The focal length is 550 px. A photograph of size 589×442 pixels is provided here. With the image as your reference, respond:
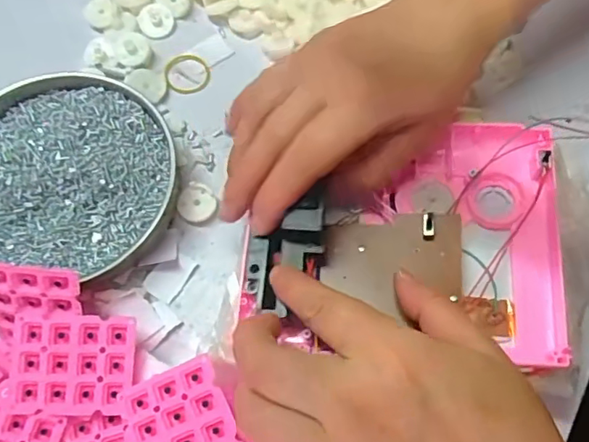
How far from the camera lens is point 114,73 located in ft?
1.248

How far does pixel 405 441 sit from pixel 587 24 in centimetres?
33.0

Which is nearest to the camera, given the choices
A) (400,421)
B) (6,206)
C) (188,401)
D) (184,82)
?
(400,421)

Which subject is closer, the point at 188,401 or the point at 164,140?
the point at 188,401

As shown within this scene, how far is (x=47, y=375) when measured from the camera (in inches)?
11.23

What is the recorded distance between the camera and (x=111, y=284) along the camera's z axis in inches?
12.77

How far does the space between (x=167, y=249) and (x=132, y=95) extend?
9.8 cm

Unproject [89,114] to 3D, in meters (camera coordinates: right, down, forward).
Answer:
(-0.123, -0.063, 0.349)

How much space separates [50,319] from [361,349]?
0.567ft

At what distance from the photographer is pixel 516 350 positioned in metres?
0.262

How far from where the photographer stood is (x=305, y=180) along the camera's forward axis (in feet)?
0.845

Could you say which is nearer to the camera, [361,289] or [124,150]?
[361,289]

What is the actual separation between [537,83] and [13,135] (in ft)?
1.100

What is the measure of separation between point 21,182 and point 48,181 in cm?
1.5

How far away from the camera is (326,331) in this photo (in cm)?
22.0

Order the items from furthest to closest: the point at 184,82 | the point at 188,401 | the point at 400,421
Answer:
the point at 184,82 > the point at 188,401 > the point at 400,421

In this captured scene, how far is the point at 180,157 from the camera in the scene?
356 millimetres

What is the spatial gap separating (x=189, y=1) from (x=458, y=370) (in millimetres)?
316

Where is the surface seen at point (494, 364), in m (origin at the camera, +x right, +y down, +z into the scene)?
(0.080, 0.057, 0.208)

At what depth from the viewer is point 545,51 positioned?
0.371m

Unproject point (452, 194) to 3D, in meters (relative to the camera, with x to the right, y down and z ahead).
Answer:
(0.088, -0.014, 0.299)

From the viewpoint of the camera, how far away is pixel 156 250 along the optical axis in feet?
1.093

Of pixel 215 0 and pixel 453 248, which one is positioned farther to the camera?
pixel 215 0
